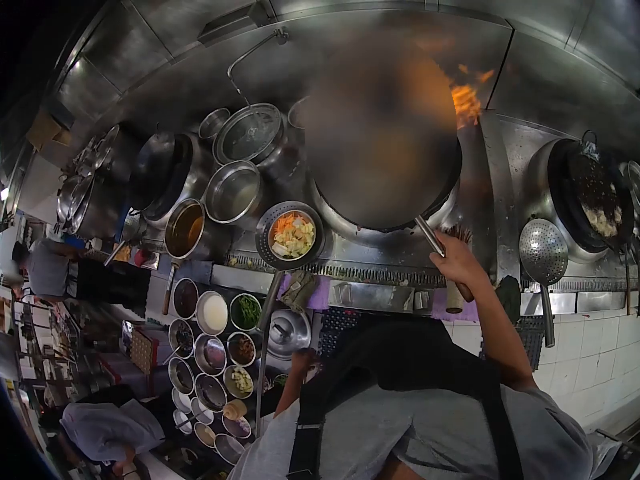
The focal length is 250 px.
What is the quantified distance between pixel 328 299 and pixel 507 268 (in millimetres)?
585

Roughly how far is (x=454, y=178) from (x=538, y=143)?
65.0cm

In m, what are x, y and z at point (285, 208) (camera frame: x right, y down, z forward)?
(-0.123, -0.111, 0.851)

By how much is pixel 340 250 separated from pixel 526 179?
2.603 ft

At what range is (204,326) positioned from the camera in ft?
2.592

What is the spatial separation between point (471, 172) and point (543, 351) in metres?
1.291

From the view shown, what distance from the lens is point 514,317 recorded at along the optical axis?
0.549 meters

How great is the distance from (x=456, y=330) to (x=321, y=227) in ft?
3.488

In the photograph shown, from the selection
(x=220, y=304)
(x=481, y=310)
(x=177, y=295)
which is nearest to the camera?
(x=481, y=310)

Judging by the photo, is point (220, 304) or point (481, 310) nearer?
point (481, 310)

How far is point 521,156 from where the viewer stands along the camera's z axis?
0.710m

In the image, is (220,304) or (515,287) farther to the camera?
(220,304)

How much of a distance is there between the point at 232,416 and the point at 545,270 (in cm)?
116.4

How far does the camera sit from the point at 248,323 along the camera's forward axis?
2.543 feet

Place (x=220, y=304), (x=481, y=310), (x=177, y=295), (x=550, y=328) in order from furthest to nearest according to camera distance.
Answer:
(x=177, y=295), (x=220, y=304), (x=550, y=328), (x=481, y=310)

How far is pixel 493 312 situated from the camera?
35.3 centimetres

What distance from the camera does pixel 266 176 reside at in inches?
37.19

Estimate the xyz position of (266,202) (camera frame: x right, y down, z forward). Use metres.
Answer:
(-0.188, -0.128, 0.832)

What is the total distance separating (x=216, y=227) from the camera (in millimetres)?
912

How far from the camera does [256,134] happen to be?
872 millimetres

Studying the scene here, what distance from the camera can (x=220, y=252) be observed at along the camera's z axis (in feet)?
3.076

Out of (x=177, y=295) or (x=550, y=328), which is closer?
(x=550, y=328)

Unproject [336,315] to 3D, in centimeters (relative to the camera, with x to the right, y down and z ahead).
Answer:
(9.4, 47.2, 148.6)
